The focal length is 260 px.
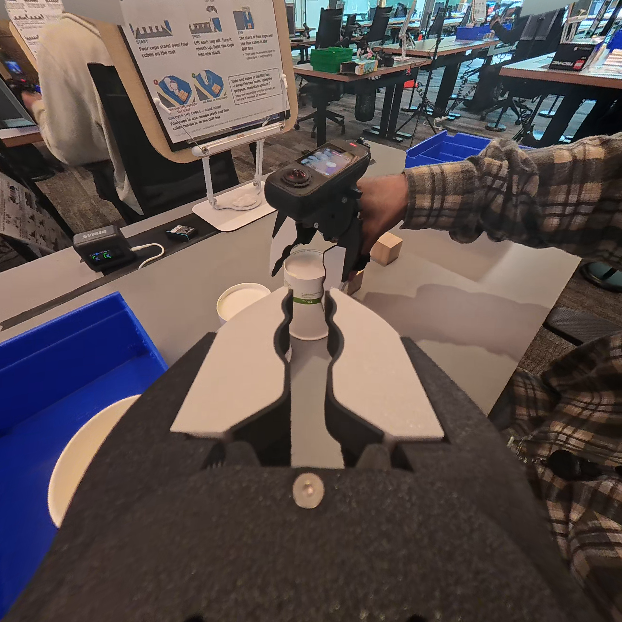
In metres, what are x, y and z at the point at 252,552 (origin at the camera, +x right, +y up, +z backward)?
(-0.009, -0.038, -0.042)

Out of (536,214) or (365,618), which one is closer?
(365,618)

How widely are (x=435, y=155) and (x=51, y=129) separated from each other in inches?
49.42

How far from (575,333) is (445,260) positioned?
0.243 m

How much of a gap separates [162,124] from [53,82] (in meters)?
0.775

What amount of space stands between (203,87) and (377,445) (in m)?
0.601

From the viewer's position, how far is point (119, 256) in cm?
49.9

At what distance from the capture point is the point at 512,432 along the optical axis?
0.407 meters

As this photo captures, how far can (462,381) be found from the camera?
343mm

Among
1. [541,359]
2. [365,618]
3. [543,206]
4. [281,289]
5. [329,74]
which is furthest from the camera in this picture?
[329,74]

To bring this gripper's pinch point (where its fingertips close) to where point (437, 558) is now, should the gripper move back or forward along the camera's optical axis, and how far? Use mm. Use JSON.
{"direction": "back", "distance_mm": 102}

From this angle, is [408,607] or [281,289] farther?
[281,289]

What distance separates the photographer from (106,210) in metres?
2.078

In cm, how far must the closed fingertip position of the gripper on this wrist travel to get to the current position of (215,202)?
59.8

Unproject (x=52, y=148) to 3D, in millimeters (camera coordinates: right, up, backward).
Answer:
(-920, 580, -930)

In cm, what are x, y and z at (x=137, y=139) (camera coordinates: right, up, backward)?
(-61.1, 60.5, -92.1)

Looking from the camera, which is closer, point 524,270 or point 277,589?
point 277,589

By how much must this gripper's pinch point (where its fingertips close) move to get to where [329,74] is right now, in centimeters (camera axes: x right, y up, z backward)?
(15.3, 189.1, -194.9)

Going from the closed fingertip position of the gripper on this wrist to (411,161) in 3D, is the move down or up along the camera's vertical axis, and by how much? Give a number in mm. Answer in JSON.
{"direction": "up", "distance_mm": 342}

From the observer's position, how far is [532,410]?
0.442 metres

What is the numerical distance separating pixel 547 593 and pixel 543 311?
51.1 centimetres

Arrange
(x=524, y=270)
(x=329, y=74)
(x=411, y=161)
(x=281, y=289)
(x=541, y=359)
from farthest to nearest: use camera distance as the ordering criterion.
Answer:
(x=329, y=74), (x=541, y=359), (x=411, y=161), (x=524, y=270), (x=281, y=289)

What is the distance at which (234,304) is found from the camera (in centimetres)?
29.2

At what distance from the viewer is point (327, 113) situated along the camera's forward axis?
3.332 metres

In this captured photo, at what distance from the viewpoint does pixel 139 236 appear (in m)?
0.576

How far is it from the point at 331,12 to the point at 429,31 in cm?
135.5

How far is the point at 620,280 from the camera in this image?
1468 millimetres
